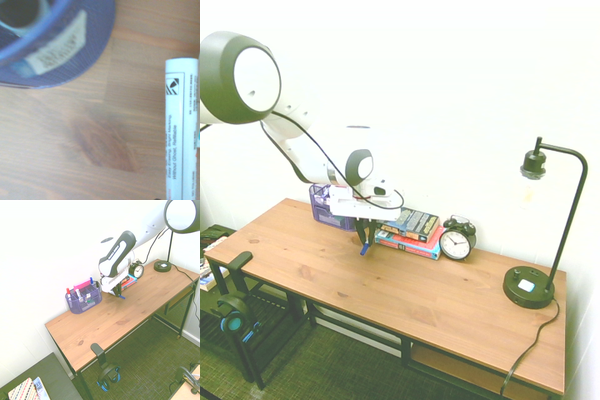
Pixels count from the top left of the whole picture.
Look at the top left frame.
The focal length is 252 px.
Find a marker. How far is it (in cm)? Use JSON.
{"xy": [181, 125], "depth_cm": 12.7}
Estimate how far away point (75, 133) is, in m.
0.182
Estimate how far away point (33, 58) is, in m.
0.089
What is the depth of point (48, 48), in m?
0.089
